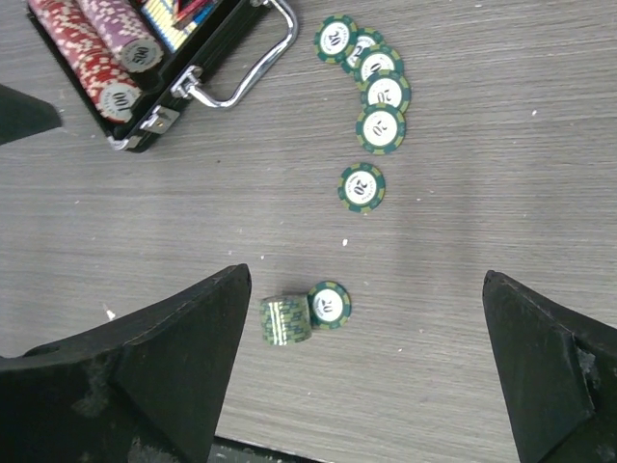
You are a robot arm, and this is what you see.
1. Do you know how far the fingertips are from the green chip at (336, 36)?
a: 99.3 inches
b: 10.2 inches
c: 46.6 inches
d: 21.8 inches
b
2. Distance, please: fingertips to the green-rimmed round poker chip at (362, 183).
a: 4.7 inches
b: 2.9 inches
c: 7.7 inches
c
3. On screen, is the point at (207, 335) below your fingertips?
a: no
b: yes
b
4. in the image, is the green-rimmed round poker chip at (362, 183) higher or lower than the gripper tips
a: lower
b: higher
b
